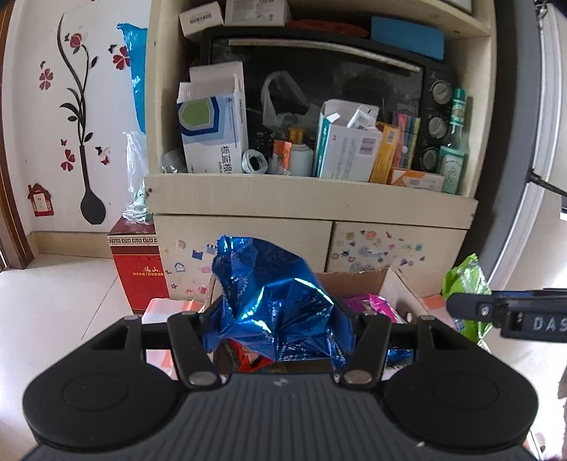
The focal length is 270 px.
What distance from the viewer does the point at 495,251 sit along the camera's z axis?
15.34 inches

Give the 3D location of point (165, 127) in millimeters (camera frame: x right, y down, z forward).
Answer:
(-164, -158, 328)

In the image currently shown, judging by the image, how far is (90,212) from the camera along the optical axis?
832mm

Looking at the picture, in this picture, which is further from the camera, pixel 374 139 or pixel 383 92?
pixel 383 92

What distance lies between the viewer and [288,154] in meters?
0.345

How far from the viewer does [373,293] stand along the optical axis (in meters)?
0.429

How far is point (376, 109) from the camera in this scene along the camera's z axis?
29.5cm

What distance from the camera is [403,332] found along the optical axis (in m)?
0.090

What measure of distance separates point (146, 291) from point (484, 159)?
33.91 inches

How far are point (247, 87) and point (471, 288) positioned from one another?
390 mm

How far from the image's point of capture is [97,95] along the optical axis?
62.7 centimetres

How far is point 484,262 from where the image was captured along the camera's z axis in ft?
1.375

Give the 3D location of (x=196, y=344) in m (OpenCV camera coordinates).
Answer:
(-0.027, 0.034, 0.076)

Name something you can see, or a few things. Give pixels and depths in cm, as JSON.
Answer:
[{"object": "crumpled blue foil snack bag", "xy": [276, 305], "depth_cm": 12.1}, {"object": "red carton", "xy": [138, 273], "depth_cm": 60.3}, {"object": "open cardboard box", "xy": [400, 287], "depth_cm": 37.5}]

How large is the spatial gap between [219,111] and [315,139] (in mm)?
153

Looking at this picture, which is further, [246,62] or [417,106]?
[417,106]

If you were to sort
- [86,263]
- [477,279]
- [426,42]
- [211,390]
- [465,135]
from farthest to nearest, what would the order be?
[86,263] → [465,135] → [426,42] → [477,279] → [211,390]

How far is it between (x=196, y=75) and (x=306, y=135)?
0.192 meters
